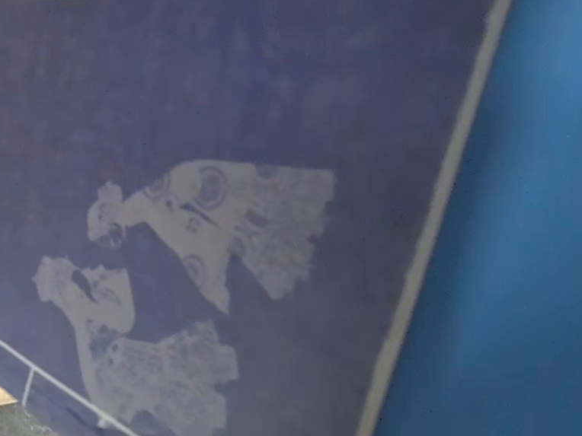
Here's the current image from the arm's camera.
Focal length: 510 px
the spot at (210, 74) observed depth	8.7 cm
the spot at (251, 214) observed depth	8.4 cm
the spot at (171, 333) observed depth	8.9 cm
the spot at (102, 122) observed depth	9.6 cm
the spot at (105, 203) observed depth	9.5 cm
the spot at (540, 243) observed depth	8.4 cm
